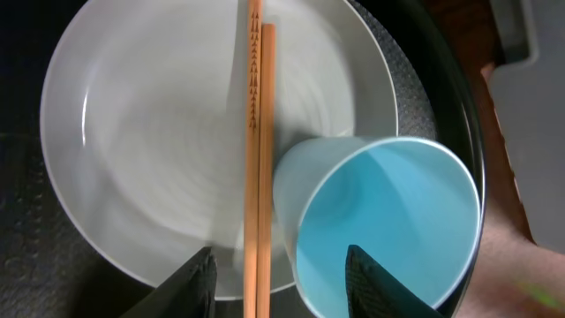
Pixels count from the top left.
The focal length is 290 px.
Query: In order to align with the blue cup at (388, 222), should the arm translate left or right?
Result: Right.
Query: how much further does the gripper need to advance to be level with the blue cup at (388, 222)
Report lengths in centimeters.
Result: 4.8 centimeters.
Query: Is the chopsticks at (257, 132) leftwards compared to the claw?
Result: Yes.
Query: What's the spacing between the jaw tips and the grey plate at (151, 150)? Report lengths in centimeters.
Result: 10.7 centimeters.
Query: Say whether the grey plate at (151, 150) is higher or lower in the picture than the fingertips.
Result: Higher.
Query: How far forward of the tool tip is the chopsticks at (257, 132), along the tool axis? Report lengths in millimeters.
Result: 78 millimeters.
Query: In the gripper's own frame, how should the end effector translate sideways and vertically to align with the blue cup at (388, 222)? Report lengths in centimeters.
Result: Right: 5.6 centimeters and down: 2.2 centimeters.
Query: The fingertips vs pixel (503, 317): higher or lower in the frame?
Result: Higher.
